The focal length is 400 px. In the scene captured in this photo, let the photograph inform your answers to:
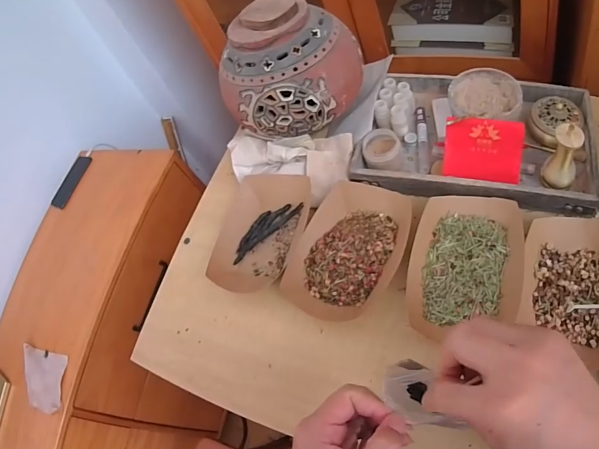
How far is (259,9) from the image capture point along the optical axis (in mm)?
469

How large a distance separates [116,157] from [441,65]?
0.793 metres

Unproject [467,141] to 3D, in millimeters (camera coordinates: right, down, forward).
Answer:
(196, -97, 436)

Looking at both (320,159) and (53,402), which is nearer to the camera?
(320,159)

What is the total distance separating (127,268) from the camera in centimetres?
75.7

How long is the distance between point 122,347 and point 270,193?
1.619 ft

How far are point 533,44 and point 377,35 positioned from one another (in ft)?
1.019

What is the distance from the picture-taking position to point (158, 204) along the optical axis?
2.731 ft

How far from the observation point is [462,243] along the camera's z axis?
425 millimetres

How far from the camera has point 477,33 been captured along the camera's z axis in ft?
2.253

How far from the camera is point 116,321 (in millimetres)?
741

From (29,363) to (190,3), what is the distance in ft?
2.865

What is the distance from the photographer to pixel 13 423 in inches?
26.15

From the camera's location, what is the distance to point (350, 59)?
504 millimetres

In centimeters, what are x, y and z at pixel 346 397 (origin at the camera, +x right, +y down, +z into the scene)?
(3.1, 12.3, 26.6)

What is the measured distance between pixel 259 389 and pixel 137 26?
927mm

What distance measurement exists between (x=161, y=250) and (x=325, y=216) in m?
0.491

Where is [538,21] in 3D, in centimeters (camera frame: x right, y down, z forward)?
(41.4, -36.2, 55.2)

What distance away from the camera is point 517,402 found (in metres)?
0.181
